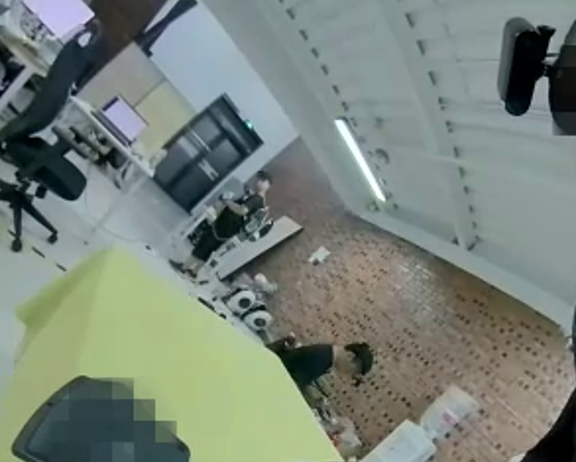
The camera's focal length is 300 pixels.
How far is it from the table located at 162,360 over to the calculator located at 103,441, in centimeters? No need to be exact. 24
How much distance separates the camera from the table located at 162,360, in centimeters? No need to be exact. 42
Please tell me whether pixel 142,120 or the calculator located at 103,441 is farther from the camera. pixel 142,120
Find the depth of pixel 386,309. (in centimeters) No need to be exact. 328
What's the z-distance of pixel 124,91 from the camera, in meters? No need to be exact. 5.00
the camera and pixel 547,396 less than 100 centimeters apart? nope
